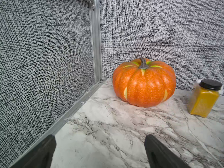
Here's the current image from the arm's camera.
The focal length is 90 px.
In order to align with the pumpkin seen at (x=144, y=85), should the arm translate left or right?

Right.

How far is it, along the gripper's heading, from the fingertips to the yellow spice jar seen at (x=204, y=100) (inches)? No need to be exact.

Approx. 6 in.

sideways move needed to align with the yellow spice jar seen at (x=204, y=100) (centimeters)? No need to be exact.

31 cm right.

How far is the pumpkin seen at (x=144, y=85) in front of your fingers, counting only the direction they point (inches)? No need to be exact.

Approx. 8 in.

